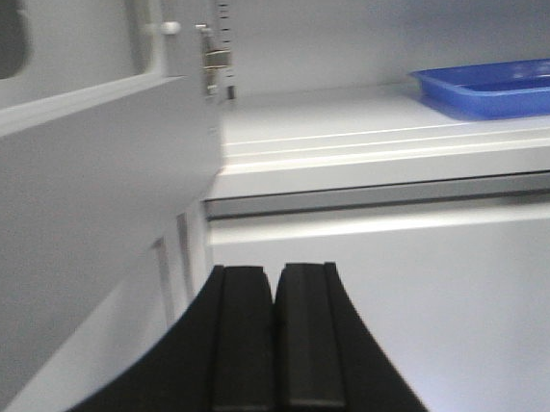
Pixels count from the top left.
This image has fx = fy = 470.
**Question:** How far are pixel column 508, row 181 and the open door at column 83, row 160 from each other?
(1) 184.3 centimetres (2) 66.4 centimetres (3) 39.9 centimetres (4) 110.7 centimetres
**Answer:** 3

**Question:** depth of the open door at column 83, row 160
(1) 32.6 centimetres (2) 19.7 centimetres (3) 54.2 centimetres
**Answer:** 2

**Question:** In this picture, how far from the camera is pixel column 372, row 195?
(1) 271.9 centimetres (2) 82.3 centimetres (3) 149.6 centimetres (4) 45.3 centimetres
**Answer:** 4

